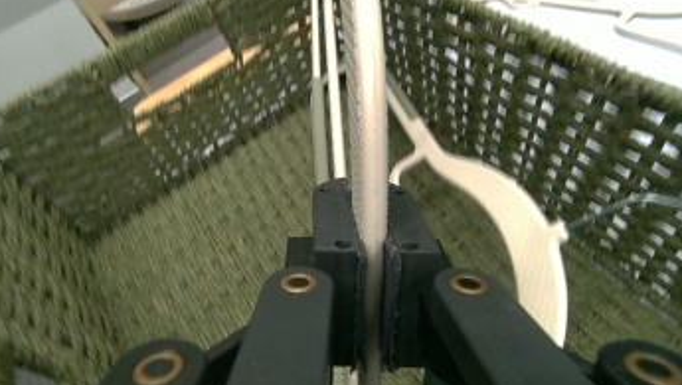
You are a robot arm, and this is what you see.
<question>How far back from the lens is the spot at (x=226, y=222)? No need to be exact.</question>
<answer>The depth is 301 mm.</answer>
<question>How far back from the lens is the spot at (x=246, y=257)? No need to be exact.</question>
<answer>The depth is 282 mm.</answer>
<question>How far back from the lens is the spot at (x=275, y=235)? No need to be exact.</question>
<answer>The depth is 287 mm.</answer>
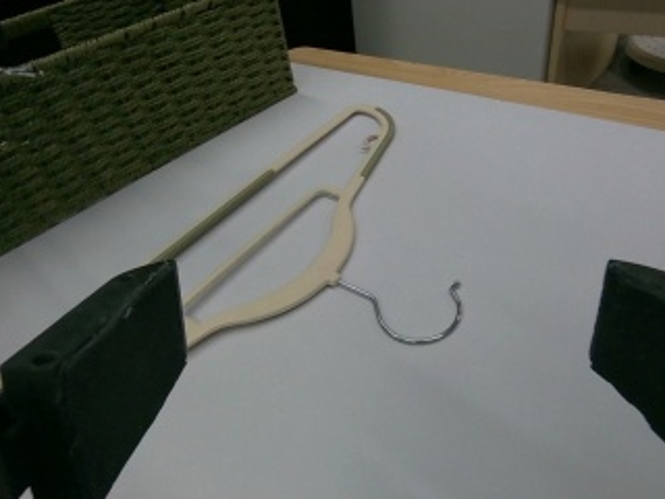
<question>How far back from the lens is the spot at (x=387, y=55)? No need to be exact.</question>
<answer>The depth is 1707 mm.</answer>
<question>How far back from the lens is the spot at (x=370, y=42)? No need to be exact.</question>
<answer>The depth is 1729 mm.</answer>
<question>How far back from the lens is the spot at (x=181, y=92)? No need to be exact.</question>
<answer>The depth is 428 mm.</answer>
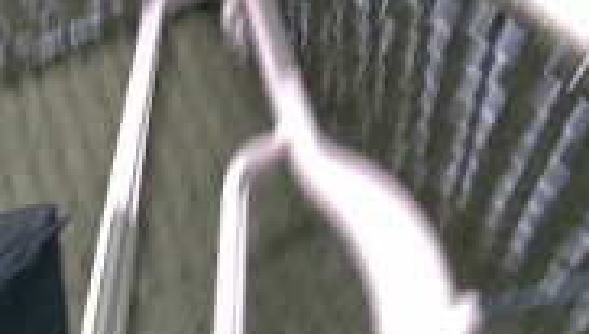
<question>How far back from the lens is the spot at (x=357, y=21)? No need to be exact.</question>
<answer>The depth is 240 mm.</answer>
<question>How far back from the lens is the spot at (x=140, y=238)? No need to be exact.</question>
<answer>The depth is 268 mm.</answer>
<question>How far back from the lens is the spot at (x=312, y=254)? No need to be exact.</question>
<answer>The depth is 260 mm.</answer>
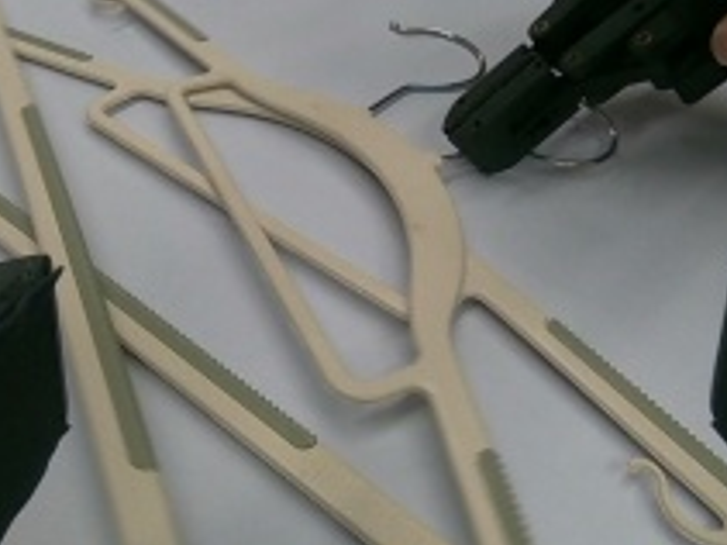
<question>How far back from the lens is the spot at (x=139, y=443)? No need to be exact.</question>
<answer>The depth is 183 mm.</answer>
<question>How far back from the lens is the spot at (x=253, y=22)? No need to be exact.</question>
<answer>The depth is 328 mm.</answer>
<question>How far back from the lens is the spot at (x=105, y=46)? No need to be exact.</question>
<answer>The depth is 302 mm.</answer>
